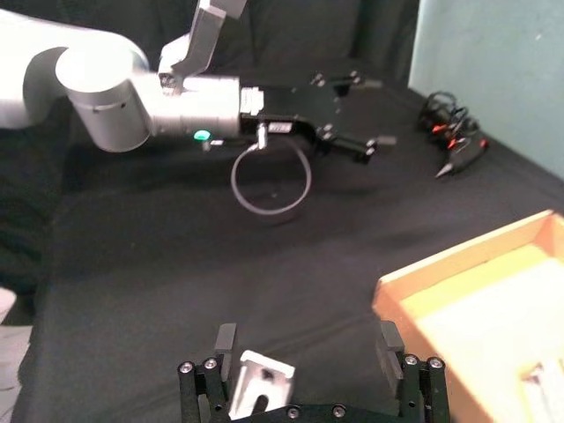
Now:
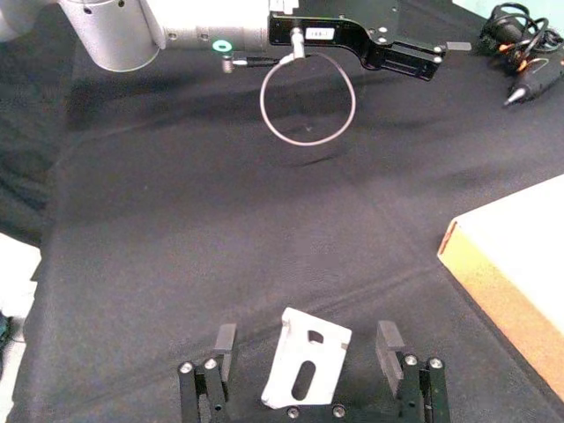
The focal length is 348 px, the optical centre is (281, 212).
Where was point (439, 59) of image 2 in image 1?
[371, 151]
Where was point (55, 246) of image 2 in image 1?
[51, 297]
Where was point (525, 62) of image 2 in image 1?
[454, 140]
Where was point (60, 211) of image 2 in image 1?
[56, 266]
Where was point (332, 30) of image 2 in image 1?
[290, 124]
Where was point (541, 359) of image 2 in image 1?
hidden
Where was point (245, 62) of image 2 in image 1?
[220, 142]
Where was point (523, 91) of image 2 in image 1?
[450, 166]
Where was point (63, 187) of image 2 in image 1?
[59, 244]
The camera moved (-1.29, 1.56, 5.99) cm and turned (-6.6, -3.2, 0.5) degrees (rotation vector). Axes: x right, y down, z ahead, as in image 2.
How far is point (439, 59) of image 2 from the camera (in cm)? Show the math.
Same point in image 1: (371, 151)
Lens distortion: small
Corrected for the turn = (371, 151) rotated by (6.6, 3.2, -0.5) degrees = (394, 106)
Parallax in y = 106 - 59 = 47 px
Pixels from centre = 106 - 212 = -106 px
Depth = (focal length · move down - pixels from centre · move ahead) / parallax = (348 · 1.56 - (-106) · 5.99) / 47 = (542.88 - (-634.94)) / 47 = 1177.82 / 47 = 25.1 cm
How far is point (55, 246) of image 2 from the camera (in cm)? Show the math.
Same point in image 1: (51, 297)
Lens distortion: small
Corrected for the turn = (51, 297) rotated by (6.6, 3.2, -0.5) degrees = (83, 255)
Parallax in x = 83 - 55 = 28 px
Pixels from centre = 83 - 281 = -198 px
Depth = (focal length · move right - pixels from centre · move ahead) / parallax = (348 · (-1.29) - (-198) · 5.99) / 28 = (-448.92 - (-1186.02)) / 28 = 737.1 / 28 = 26.3 cm
